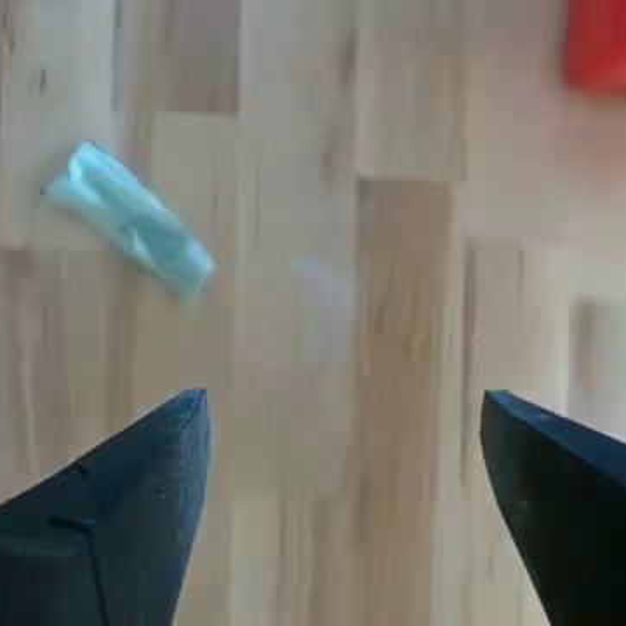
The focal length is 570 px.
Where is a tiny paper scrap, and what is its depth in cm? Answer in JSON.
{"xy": [99, 190], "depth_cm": 19.0}
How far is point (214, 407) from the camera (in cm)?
19.9
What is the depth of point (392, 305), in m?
0.21
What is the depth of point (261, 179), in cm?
20.3
